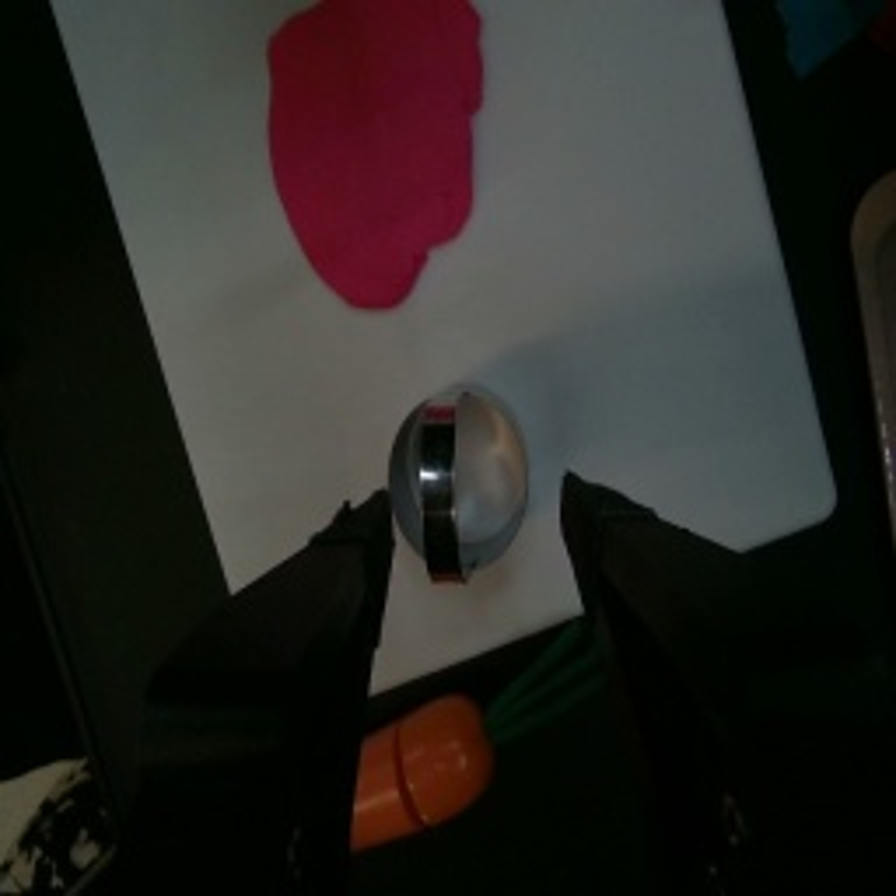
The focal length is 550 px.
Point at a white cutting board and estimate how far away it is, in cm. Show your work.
Location: (614, 274)
Edge pixels: (161, 362), (761, 181)
Size in the image = sqrt((761 - 161)^2 + (362 - 181)^2) = 627 px
Physical size ≈ 28.0 cm
Depth = focal length * physical size / size in the image = 550 * 28.0 / 627 = 24.6 cm
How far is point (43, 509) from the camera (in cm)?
28.9
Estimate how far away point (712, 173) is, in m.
0.225
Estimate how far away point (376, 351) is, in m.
0.254
